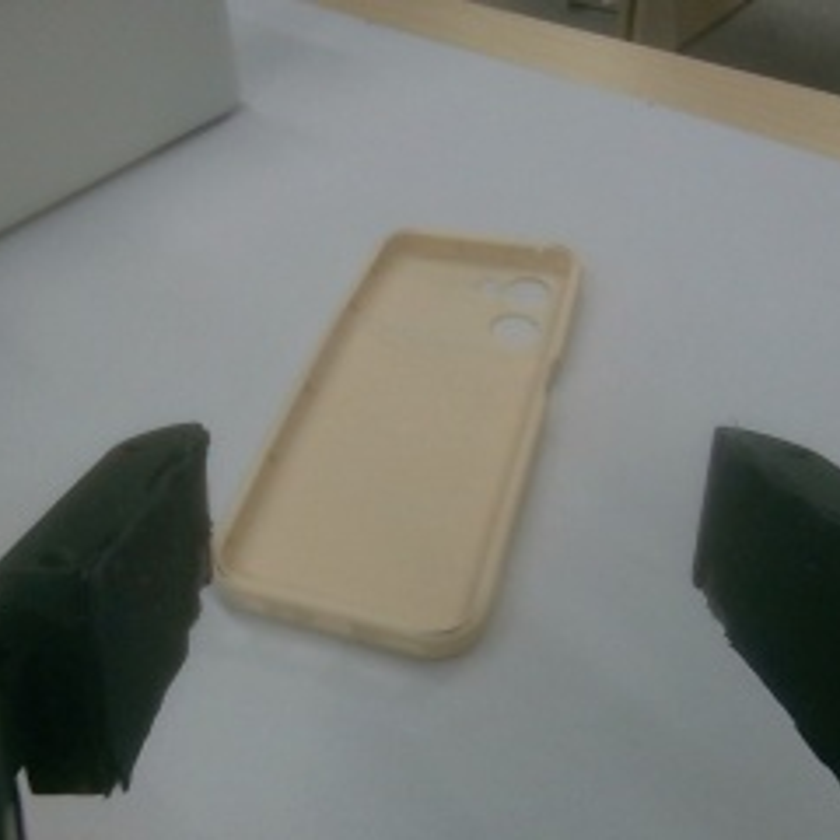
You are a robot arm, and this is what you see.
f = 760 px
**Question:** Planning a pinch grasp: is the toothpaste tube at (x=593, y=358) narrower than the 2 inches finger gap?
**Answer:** I can't find the toothpaste tube in this picture.

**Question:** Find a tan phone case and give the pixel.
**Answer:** (x=411, y=439)

